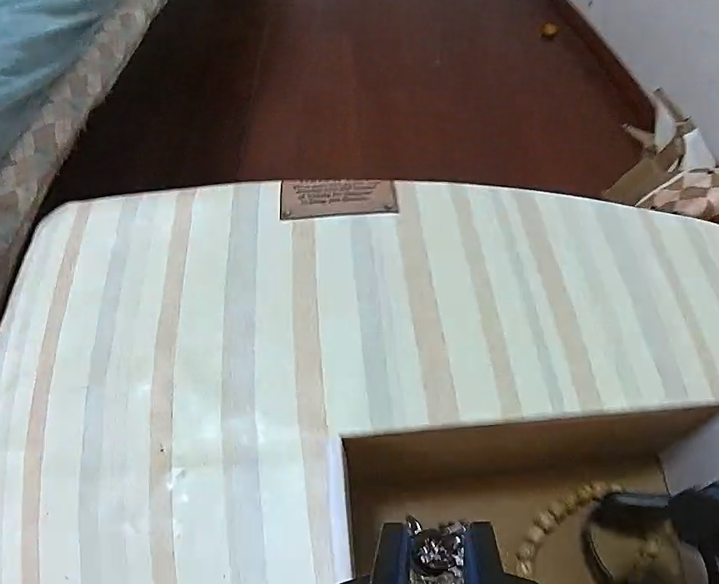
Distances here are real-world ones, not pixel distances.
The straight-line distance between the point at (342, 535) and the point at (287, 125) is 106.3 cm.
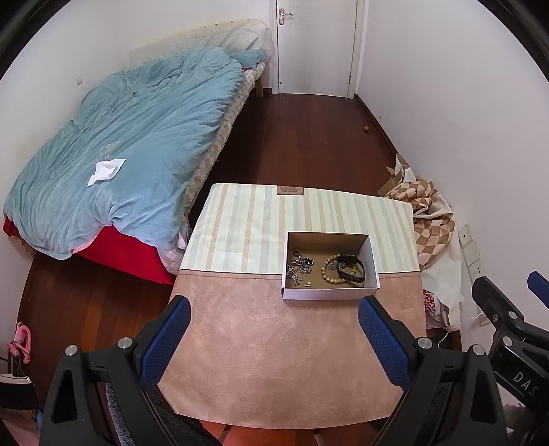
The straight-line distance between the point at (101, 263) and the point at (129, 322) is 30.6 cm.
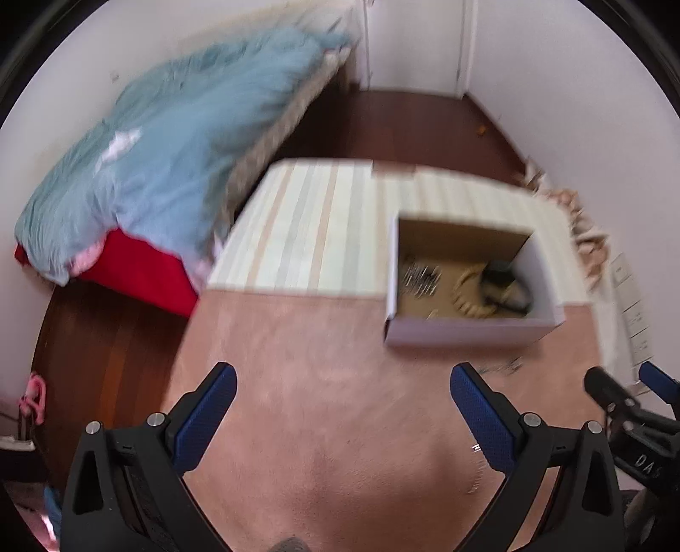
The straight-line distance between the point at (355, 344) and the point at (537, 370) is 22.3 cm.
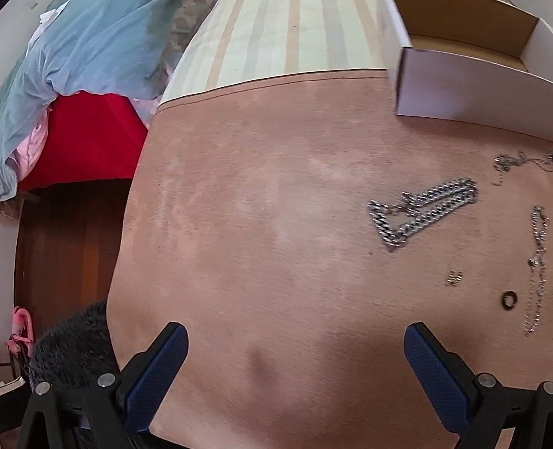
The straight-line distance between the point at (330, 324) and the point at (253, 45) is 27.9 cm.
